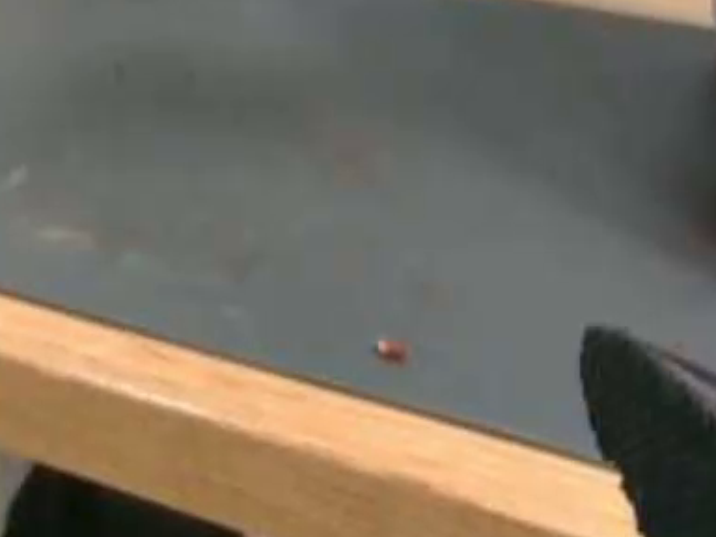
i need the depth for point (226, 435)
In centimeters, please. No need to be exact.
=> 22 cm
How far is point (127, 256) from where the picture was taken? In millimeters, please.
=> 264 mm
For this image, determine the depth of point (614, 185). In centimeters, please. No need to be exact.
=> 37 cm
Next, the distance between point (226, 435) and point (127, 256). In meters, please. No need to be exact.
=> 0.07 m
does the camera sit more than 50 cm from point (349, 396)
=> Nope
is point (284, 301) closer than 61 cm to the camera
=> Yep
